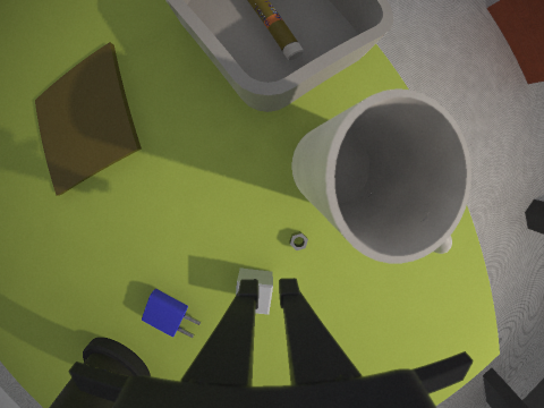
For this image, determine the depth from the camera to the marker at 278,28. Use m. 0.158 m
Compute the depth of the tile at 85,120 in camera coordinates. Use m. 0.174 m
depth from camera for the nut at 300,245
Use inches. 7.9 in
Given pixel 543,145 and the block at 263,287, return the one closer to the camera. The block at 263,287
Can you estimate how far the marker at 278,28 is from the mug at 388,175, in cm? 13.3 cm
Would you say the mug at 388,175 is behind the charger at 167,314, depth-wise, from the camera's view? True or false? False
